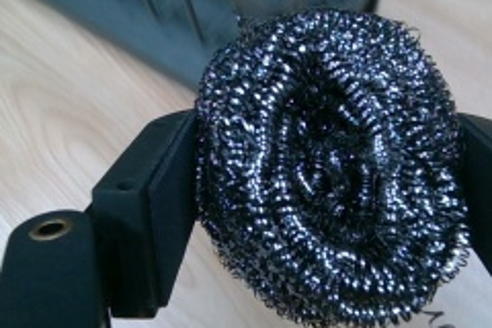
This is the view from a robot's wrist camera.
Let's figure out how wide the round steel-wool scourer is.
5.2 centimetres
Please tell me the depth of the round steel-wool scourer as seen from the camera.
8.5 centimetres
